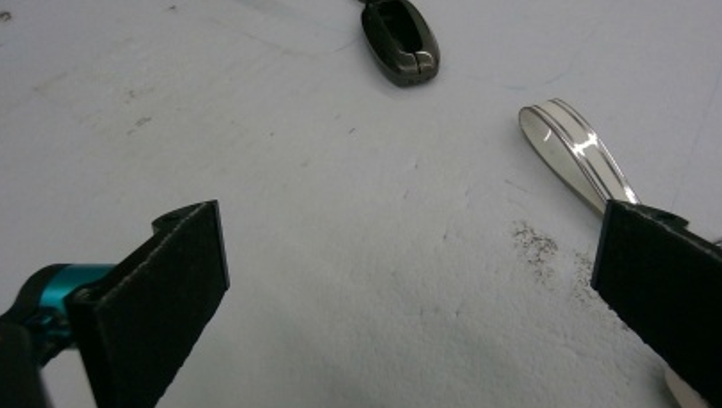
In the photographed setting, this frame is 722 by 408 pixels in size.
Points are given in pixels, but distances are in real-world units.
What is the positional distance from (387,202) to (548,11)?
20.0 centimetres

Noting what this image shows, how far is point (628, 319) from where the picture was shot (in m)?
0.084

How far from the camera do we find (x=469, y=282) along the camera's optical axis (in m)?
0.151

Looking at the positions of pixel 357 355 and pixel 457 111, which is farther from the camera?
pixel 457 111

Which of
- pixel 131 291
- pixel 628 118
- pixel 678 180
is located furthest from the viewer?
pixel 628 118

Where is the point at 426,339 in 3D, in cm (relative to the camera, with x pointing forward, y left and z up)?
(13.9, -2.4, -4.9)

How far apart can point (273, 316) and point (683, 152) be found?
0.664 feet

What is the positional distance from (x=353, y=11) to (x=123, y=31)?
0.179 m

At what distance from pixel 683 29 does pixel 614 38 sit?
0.045 meters

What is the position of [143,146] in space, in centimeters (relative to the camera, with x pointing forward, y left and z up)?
(21.5, 12.1, 3.2)

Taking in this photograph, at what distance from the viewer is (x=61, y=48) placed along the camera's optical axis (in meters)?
0.292

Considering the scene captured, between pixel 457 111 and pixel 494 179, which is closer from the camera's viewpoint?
pixel 494 179

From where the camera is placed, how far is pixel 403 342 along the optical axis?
0.139 m

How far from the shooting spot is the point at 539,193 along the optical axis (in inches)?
6.86

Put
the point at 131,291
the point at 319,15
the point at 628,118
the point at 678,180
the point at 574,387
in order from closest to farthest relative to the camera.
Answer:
the point at 131,291 < the point at 574,387 < the point at 678,180 < the point at 628,118 < the point at 319,15

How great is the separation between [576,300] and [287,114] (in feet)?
0.553

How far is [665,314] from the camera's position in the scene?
0.075 m

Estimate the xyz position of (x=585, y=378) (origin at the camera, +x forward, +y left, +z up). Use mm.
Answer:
(127, -74, -58)

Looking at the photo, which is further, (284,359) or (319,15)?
(319,15)

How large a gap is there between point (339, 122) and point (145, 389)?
16.9cm

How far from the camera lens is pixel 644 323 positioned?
80 millimetres

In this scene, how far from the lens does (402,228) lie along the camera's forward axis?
169mm

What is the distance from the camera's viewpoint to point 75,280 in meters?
0.069
